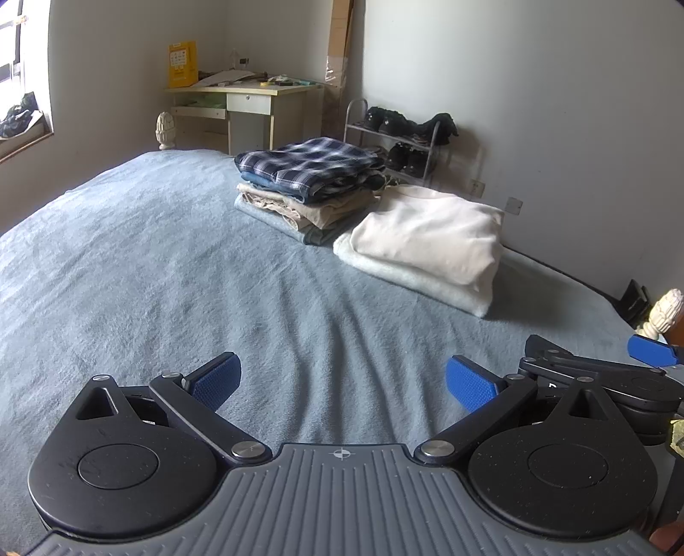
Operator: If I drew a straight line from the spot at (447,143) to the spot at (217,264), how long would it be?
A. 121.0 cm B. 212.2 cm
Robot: A
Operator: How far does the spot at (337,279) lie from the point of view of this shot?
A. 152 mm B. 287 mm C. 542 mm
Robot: C
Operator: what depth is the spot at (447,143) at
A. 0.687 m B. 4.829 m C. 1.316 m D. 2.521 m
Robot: C
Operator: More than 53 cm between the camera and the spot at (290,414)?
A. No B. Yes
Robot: A
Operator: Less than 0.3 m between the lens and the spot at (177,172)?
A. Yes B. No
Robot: B
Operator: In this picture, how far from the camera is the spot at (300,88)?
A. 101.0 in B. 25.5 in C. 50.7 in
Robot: C
